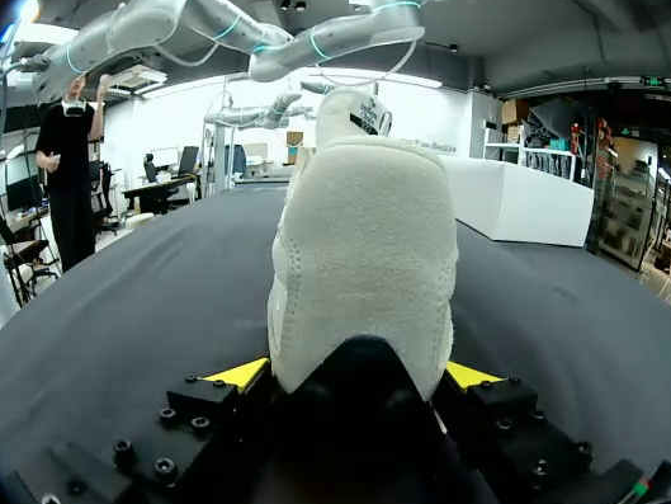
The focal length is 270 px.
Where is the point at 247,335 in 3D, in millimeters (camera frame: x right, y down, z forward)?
(-59, 55, 166)

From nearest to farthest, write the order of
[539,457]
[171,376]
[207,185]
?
[539,457] → [171,376] → [207,185]

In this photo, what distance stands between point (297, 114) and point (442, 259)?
241.7 centimetres

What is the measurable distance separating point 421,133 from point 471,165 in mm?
4597

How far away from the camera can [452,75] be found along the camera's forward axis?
3968 millimetres

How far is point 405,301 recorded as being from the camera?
69mm

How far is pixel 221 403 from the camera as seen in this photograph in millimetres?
62

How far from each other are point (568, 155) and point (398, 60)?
3.384 m

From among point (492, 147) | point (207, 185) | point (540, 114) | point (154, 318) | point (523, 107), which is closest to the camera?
point (154, 318)

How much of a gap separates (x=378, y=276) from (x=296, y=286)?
0.89 inches

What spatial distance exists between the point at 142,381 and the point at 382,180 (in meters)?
0.164

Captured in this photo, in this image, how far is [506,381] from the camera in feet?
0.224

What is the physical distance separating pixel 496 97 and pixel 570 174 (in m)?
2.847

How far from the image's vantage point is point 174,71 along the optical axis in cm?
371.0

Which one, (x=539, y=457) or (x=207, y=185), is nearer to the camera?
(x=539, y=457)

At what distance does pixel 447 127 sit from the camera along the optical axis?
4.352 metres

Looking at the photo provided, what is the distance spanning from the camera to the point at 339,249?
6.9 cm

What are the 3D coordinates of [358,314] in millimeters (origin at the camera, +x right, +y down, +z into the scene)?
(6, 17, 70)

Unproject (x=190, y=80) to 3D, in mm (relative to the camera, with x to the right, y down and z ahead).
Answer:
(-2893, -3389, 3876)

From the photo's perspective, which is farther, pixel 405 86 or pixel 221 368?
pixel 405 86

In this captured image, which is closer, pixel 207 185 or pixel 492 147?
pixel 207 185

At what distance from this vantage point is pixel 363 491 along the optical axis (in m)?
0.072

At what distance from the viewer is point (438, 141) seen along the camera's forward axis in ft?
14.517
